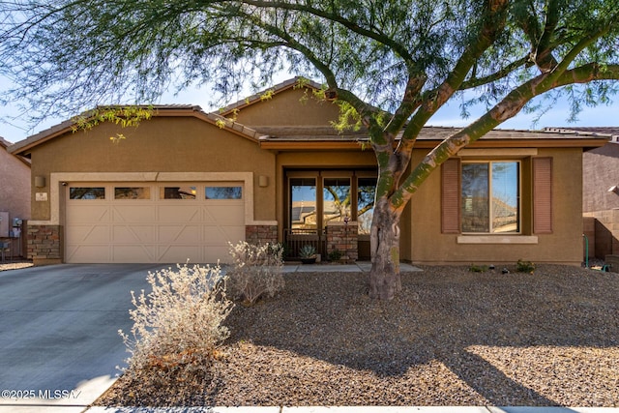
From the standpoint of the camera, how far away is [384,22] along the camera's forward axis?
21.8 ft

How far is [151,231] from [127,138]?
8.88 ft

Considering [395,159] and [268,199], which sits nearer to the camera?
[395,159]

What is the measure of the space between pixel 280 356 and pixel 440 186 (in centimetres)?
677

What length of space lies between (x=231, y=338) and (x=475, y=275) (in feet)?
18.8

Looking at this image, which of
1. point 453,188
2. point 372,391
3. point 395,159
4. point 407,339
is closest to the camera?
point 372,391

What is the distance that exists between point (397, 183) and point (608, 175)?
46.6 feet

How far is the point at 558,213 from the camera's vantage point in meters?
9.41

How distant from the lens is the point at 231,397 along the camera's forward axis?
3572 mm

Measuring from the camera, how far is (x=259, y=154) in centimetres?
1004

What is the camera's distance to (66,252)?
1028cm

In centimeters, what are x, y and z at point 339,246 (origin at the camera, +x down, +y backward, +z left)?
(110, -990, -84)

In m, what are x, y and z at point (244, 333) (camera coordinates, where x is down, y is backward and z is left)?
(1.80, -5.07, 0.93)

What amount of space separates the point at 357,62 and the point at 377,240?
3.71 m

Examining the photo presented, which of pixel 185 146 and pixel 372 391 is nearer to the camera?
pixel 372 391

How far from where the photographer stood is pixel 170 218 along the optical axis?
10.2 m

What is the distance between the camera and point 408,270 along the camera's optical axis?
864 cm

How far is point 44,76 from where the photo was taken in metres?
5.84

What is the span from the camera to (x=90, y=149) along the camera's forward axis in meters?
10.1

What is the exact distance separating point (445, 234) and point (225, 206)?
239 inches

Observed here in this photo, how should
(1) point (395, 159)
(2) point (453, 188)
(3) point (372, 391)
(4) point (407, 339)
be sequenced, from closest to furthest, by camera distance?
(3) point (372, 391)
(4) point (407, 339)
(1) point (395, 159)
(2) point (453, 188)

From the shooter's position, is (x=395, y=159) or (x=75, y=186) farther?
(x=75, y=186)

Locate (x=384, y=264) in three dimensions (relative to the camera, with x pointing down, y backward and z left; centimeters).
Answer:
(98, -605, -127)
